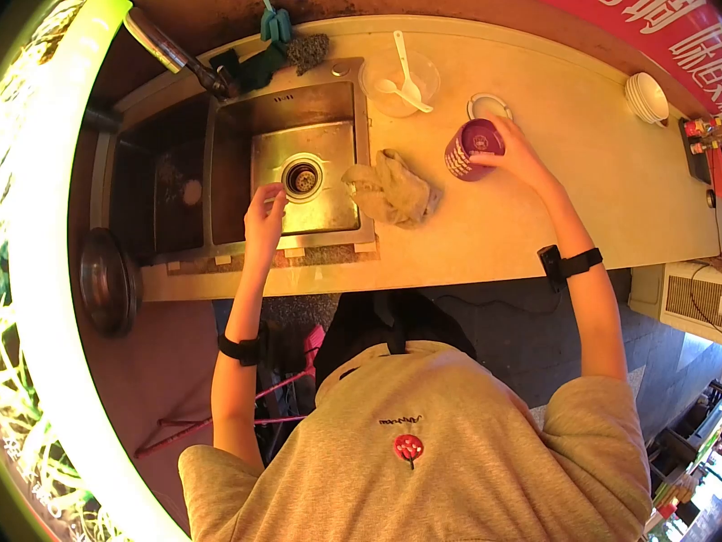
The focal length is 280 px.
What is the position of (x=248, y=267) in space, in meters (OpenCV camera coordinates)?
(-0.144, -0.005, 0.336)

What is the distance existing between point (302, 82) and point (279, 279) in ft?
1.37

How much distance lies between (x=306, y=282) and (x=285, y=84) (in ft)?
1.40

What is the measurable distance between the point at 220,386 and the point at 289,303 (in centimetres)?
112.4

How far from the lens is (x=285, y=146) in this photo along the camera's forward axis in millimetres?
687

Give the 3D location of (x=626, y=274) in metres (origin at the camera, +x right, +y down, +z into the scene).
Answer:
(1.786, 0.018, 1.224)

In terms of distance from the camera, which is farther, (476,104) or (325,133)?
(325,133)

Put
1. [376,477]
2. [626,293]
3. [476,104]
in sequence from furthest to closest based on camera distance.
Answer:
[626,293], [476,104], [376,477]

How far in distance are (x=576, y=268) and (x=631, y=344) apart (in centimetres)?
242.8

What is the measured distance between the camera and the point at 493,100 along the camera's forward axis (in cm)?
44.3

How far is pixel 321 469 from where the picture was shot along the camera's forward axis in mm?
176

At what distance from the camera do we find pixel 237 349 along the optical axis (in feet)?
1.06

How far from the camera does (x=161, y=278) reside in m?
0.54

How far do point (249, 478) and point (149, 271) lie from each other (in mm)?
578

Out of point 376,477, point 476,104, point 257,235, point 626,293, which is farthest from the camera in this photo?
point 626,293

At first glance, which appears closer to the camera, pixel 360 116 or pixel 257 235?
pixel 257 235

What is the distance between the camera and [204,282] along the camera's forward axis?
0.54 meters

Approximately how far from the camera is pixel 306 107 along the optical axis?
22.86 inches

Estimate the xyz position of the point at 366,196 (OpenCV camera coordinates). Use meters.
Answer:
(0.009, -0.131, 0.478)

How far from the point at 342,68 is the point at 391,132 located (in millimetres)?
191

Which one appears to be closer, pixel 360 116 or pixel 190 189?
pixel 360 116

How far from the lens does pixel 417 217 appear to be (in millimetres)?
458

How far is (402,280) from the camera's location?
1.692 feet
